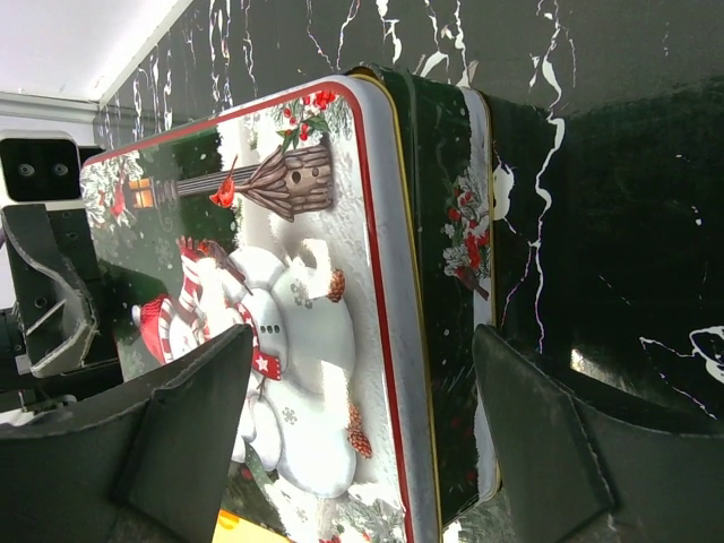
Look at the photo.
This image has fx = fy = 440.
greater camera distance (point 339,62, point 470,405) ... Point 339,62
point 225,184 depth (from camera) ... 15.6 centimeters
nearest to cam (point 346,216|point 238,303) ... Point 346,216
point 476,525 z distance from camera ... 19.1 centimeters
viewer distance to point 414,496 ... 13.2 centimeters
